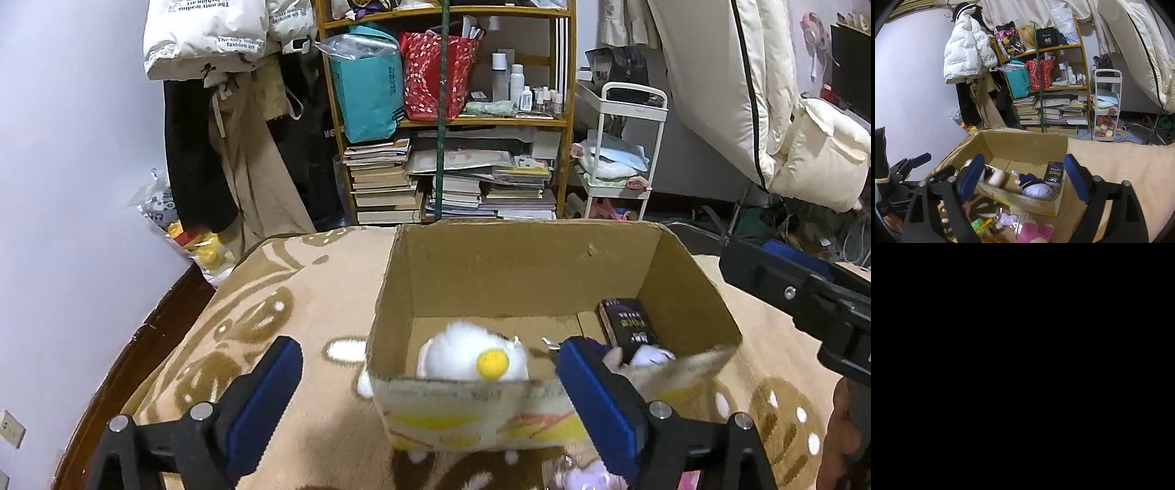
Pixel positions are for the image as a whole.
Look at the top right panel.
Question: Give me the range from the camera to the purple plush near 1036,189. [inches]
Answer: Approximately 7.5 in

Question: What's the depth to the spot at pixel 1027,72? [inches]
Answer: Approximately 34.4 in

Question: Can you tell if the spot at pixel 988,73 is more than 54 in away from the camera?
Answer: No

Question: Given the spot at pixel 1050,191 and the spot at pixel 993,82, return the one closer to the camera.
Answer: The spot at pixel 1050,191

Question: Between the purple plush near 1036,189 and the spot at pixel 1027,72, how far is it? [inches]
Answer: Approximately 34.2 in

Question: closer one? the spot at pixel 1043,97 / the spot at pixel 994,56
Answer: The spot at pixel 994,56

Question: The spot at pixel 978,109 — depth? [inches]
Answer: Approximately 41.9 in

